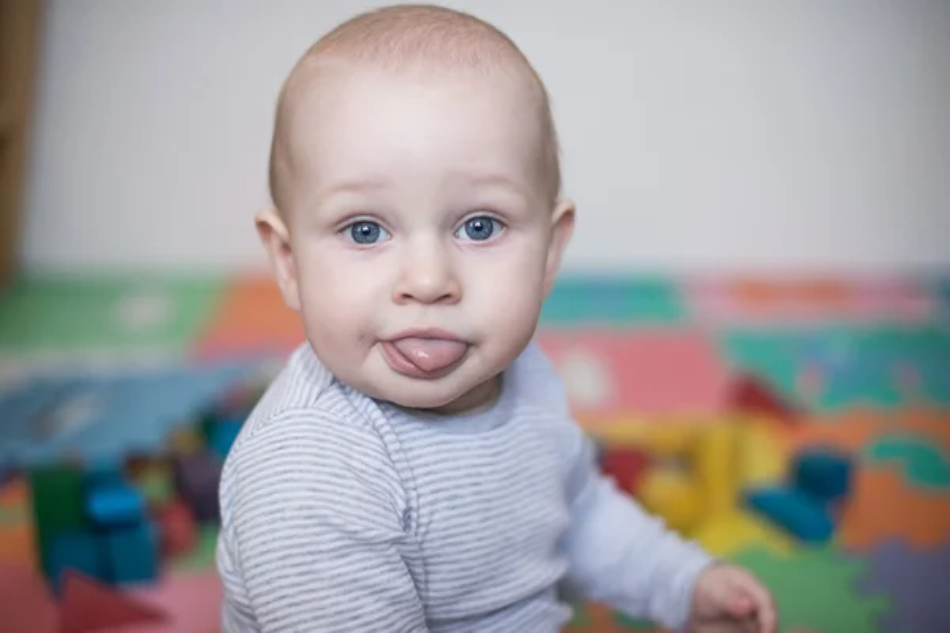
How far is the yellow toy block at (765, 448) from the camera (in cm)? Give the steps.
Endpoints: (761, 417), (761, 484)
True size ≈ 8.4 cm
Apparent size = 484 − 417 = 67 px
Focal length ≈ 990 px
Distance from the camera = focal length × true size / apparent size = 990 × 8.4 / 67 = 124.1 cm
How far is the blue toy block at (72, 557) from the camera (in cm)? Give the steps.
Endpoints: (57, 533), (57, 593)
True size ≈ 5.9 cm
Apparent size = 593 − 533 = 60 px
Distance from the camera = focal length × true size / apparent size = 990 × 5.9 / 60 = 97.3 cm
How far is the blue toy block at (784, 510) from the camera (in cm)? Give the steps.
Endpoints: (753, 490), (829, 538)
True size ≈ 10.0 cm
Apparent size = √((829 − 753)² + (538 − 490)²) = 90 px
Distance from the camera = focal length × true size / apparent size = 990 × 10.0 / 90 = 110.0 cm
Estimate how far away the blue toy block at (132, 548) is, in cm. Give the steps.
Endpoints: (143, 520), (143, 581)
True size ≈ 5.9 cm
Apparent size = 581 − 520 = 61 px
Distance from the camera = focal length × true size / apparent size = 990 × 5.9 / 61 = 95.8 cm
